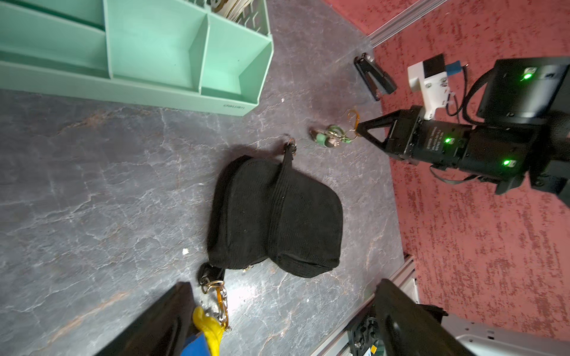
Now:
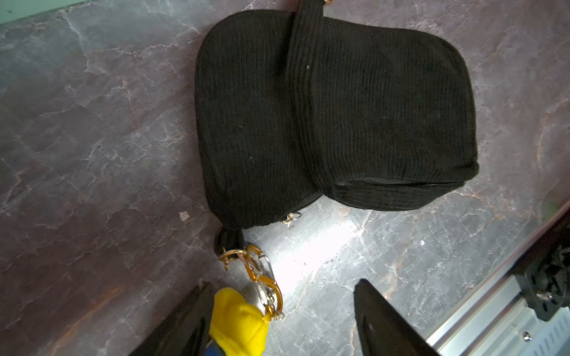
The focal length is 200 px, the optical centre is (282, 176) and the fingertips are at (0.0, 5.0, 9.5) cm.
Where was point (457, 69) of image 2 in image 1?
[338, 211]
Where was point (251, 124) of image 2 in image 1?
[247, 211]
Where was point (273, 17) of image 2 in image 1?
[272, 163]
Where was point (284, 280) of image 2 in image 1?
[230, 309]
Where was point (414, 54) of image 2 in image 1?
[323, 197]
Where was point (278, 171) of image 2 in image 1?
[251, 239]
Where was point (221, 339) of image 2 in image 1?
[207, 331]
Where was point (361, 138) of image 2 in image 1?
[293, 231]
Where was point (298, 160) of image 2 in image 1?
[262, 235]
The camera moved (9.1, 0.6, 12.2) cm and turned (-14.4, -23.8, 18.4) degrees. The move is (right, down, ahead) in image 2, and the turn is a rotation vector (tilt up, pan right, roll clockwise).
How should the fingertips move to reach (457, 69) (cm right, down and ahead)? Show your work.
In image 1: (338, 211)
Lens distortion: small, but non-square pixels can throw off triangulation
Estimated depth ≈ 18.5 cm
Right of the camera ≈ 16.2 cm
Down from the camera ≈ -9.3 cm
From the fingertips = (right, down, depth) - fingertips = (16.2, -9.3, 18.5) - (0.0, 5.0, 9.5) = (16.2, -14.3, 9.0) cm
Between the fingers? no
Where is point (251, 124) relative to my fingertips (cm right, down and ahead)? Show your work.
In image 1: (247, 211)
Lens distortion: small
Corrected for the turn = (247, 211) rotated by (14.4, 23.8, -18.4) degrees = (335, 156)
Parallax in x = 335 - 251 = 84 px
Pixels from centre = 335 - 282 = 53 px
Depth = (focal length × move right - pixels from centre × move ahead) / parallax = (200 × 9.1 - 53 × 12.2) / 84 = (1820 - 646.6) / 84 = 1173.4 / 84 = 14.0 cm
Right of the camera ≈ -2.2 cm
Down from the camera ≈ -3.4 cm
From the fingertips = (right, down, depth) - fingertips = (-2.2, -3.4, 14.0) - (0.0, 5.0, 9.5) = (-2.2, -8.4, 4.5) cm
Between the fingers? no
